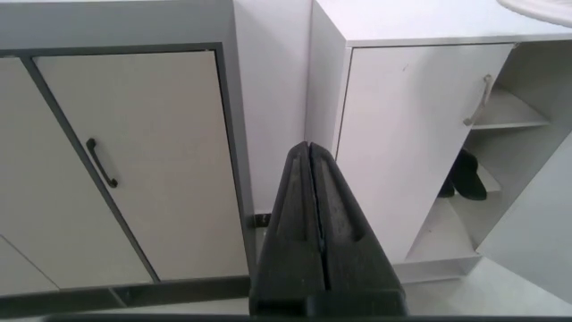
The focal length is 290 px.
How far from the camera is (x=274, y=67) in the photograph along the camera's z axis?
2.435 feet

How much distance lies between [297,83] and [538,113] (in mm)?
575

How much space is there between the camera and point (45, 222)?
603 millimetres

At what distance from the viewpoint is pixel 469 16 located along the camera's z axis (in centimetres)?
50.3

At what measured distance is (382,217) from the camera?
28.74 inches

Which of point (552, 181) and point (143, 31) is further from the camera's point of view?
point (552, 181)

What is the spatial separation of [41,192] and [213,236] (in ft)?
1.143

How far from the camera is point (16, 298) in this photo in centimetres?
81.1

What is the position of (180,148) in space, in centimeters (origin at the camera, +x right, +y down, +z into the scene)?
(-18.7, -3.1, 51.6)

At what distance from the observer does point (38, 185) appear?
0.534 metres

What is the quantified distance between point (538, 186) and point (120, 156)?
91.3 centimetres

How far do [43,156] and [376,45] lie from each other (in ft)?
1.882

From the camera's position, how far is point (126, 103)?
17.54 inches

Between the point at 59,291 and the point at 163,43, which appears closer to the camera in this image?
the point at 163,43

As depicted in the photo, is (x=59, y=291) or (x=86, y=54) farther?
(x=59, y=291)

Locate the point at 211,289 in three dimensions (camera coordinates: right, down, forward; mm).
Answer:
(-230, 383, 901)

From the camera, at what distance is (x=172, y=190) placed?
22.99 inches
